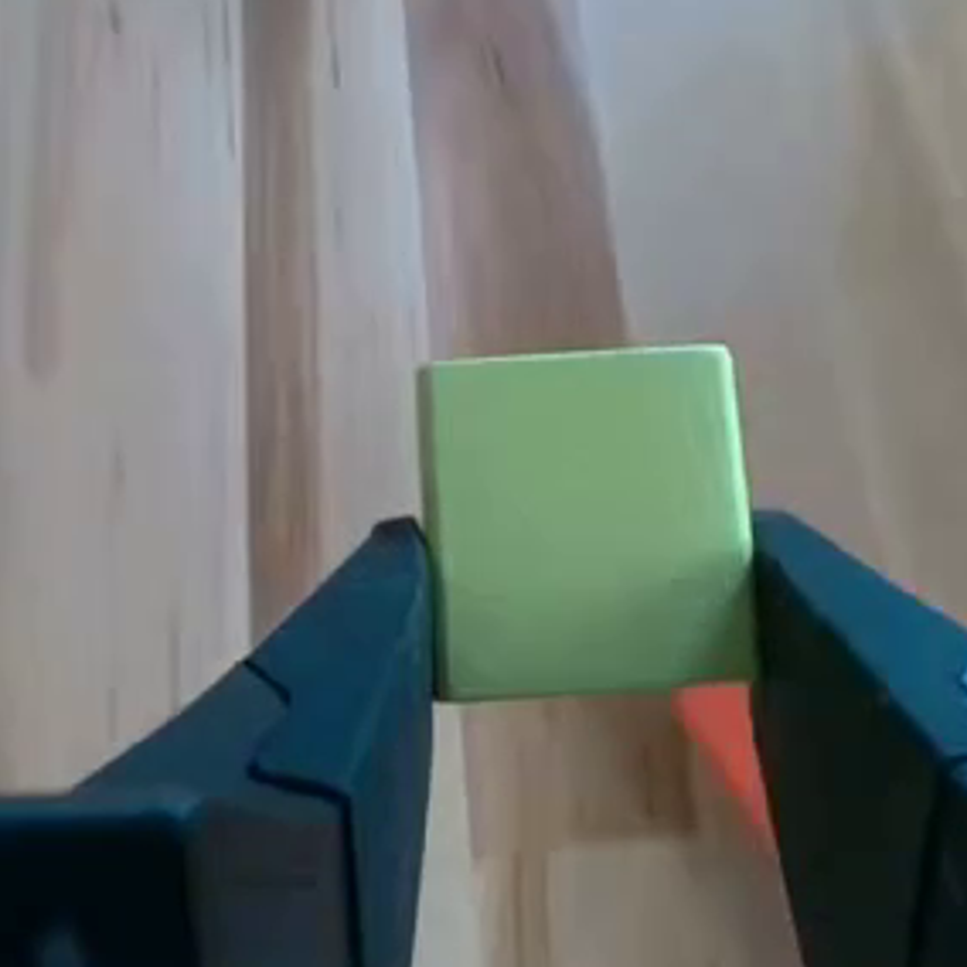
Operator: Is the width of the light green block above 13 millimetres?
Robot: Yes
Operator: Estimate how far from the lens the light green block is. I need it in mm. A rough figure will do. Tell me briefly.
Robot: 99 millimetres or so.
